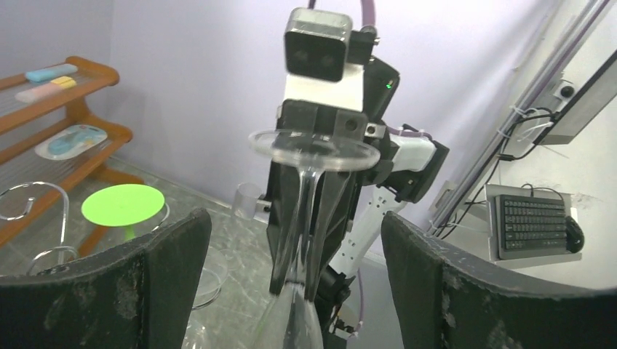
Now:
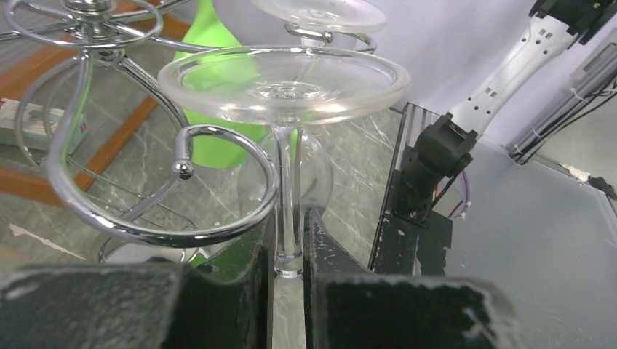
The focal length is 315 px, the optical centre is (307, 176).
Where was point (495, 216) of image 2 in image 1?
[383, 331]
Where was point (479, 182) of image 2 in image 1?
[372, 299]
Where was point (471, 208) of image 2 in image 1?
[363, 326]
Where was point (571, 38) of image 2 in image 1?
[398, 204]
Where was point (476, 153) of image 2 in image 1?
[371, 272]
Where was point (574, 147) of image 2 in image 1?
hidden
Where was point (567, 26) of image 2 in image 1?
[394, 195]
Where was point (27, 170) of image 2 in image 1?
out of view
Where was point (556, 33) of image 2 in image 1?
[388, 200]
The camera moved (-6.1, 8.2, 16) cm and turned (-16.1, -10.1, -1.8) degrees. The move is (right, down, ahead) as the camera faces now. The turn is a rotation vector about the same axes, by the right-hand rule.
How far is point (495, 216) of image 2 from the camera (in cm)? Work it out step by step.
Same point in image 1: (383, 331)
Lens distortion: small
With the camera's turn undone = (383, 331) rotated by (16.1, 10.1, 1.8) degrees = (431, 240)
Disparity in x = 431 − 495 = -64 px
Pixels from centre = 431 − 307 = 124 px
Depth = (focal length × move right − pixels from centre × move ahead) ÷ disparity = (315 × (-6.1) − 124 × 16) ÷ (-64) = (-1921.5 − 1984) ÷ (-64) = -3905.5 ÷ (-64) = 61.0 cm
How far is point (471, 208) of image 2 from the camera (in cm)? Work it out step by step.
Same point in image 1: (363, 326)
Lens distortion: small
With the camera's turn undone = (363, 326) rotated by (16.1, 10.1, 1.8) degrees = (412, 234)
Disparity in x = 412 − 471 = -59 px
Pixels from centre = 412 − 307 = 105 px
Depth = (focal length × move right − pixels from centre × move ahead) ÷ disparity = (315 × (-6.1) − 105 × 16) ÷ (-59) = (-1921.5 − 1680) ÷ (-59) = -3601.5 ÷ (-59) = 61.0 cm
